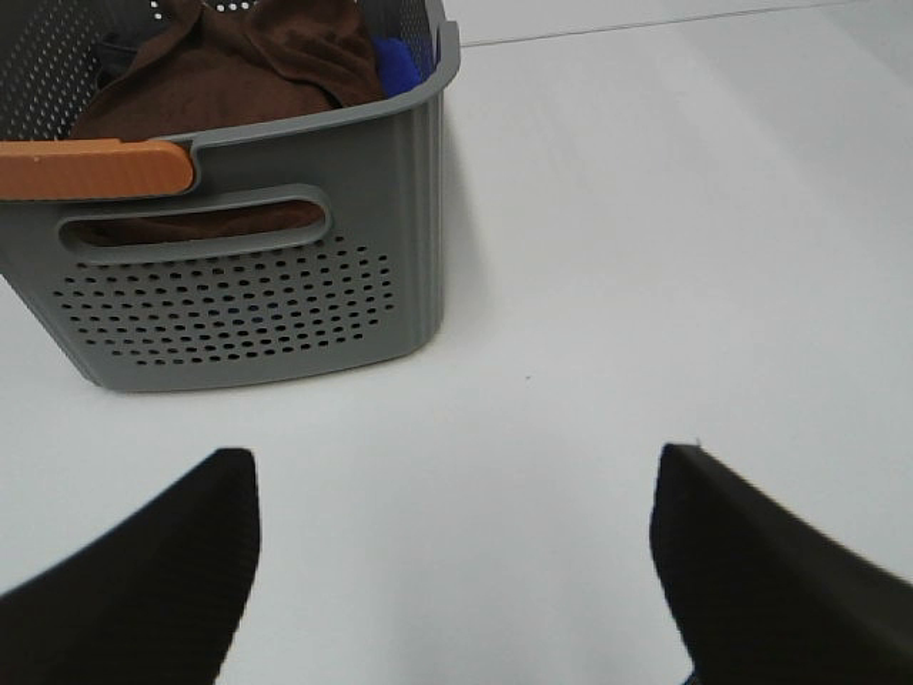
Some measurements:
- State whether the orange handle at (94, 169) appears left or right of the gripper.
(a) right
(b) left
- b
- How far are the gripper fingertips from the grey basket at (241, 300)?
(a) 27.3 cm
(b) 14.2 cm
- a
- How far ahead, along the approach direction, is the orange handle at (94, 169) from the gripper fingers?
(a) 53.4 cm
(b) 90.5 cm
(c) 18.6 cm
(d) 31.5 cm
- c
